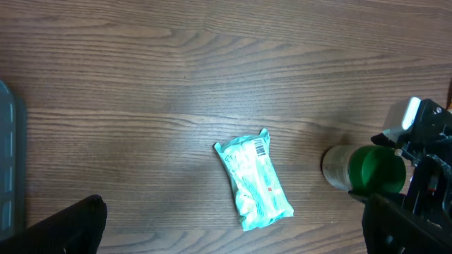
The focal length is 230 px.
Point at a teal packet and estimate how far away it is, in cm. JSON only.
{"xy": [263, 204], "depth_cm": 30.9}
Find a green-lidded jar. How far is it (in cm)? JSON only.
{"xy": [364, 169], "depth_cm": 27.8}
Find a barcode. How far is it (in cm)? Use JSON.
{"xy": [258, 141], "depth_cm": 32.0}
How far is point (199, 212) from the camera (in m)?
0.320
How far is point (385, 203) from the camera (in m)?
0.083
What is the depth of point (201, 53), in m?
0.335
